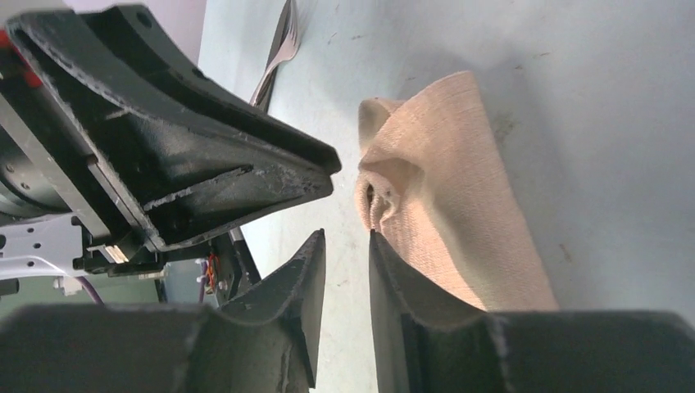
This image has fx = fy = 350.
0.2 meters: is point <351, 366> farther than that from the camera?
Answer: yes
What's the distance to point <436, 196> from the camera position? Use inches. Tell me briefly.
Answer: From the lens, point <436, 196> is about 5.9 inches away.
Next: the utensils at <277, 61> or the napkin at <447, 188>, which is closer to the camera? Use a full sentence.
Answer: In the depth comparison of the utensils at <277, 61> and the napkin at <447, 188>, the closer one is the napkin.
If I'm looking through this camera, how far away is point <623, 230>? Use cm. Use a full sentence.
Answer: Relative to the camera, point <623, 230> sits at a depth of 11.7 centimeters.
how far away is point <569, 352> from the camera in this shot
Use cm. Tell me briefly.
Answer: Point <569, 352> appears at a camera distance of 3.1 centimeters.
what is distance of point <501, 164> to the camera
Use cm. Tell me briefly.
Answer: The camera sees point <501, 164> at a depth of 14.1 centimeters.
